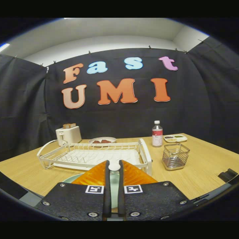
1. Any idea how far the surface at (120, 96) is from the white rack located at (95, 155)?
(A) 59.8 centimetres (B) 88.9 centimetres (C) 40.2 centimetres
A
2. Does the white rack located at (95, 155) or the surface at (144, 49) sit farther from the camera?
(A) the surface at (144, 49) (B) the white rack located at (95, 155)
A
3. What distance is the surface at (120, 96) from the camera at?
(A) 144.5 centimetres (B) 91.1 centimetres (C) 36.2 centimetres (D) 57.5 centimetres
B
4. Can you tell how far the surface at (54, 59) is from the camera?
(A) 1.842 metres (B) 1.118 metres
B
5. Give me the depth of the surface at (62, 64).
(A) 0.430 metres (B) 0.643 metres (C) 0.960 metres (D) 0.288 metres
C
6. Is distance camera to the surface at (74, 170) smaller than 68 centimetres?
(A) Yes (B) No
A
